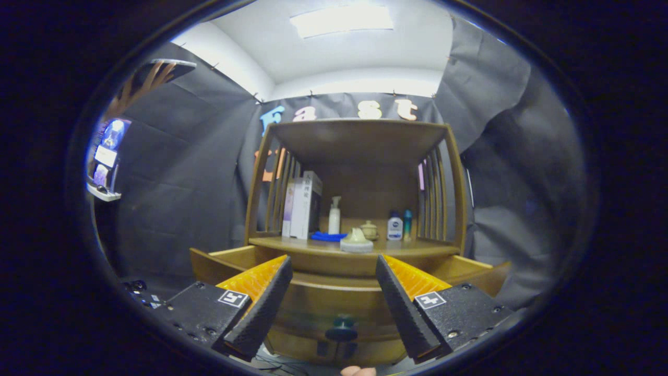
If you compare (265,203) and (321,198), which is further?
(265,203)

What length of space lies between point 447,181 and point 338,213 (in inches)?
29.04

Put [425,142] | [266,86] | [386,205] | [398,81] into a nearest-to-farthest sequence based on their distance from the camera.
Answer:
[425,142], [386,205], [398,81], [266,86]

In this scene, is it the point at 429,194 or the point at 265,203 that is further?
the point at 265,203

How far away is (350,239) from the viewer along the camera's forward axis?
14.86 inches

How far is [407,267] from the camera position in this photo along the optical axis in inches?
4.36

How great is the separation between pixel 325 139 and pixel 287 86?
6.859ft

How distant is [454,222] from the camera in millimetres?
809

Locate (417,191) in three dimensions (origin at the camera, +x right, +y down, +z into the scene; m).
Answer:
(0.342, 0.007, 0.679)

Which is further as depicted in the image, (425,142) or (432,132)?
(425,142)

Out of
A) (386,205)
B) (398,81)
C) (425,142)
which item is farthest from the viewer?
(398,81)

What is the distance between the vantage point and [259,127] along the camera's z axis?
1.32m

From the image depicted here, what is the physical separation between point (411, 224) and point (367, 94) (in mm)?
1259

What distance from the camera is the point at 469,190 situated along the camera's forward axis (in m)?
0.83

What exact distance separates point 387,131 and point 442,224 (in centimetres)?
35.9

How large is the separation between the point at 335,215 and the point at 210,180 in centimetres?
94.6

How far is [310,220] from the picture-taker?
0.57 meters

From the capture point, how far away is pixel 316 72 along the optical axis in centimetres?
185.1

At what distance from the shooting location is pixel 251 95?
1.28 metres

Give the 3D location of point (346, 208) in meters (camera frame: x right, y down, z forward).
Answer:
(0.031, 0.085, 0.709)

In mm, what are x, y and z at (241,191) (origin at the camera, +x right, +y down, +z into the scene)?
(-793, 8, 1206)

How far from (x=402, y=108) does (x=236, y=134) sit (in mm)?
1403

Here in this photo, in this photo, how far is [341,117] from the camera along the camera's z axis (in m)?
1.19
